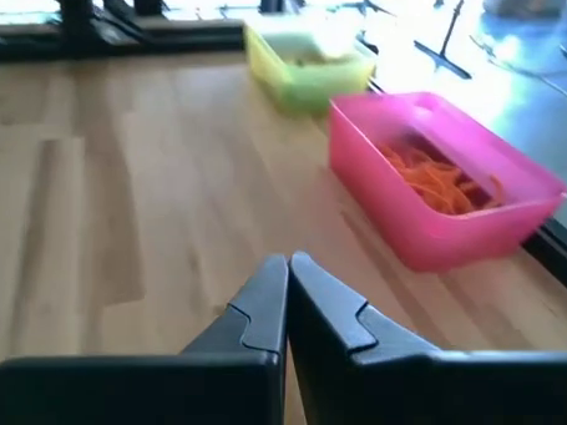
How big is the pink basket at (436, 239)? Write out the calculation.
Real size ≈ 19.2 cm
Edges: (331, 117), (517, 246)
Size in the image = √((517 - 331)² + (246 - 117)²) = 226 px
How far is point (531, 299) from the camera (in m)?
0.307
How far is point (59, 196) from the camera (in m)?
0.362
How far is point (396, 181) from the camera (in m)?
0.307
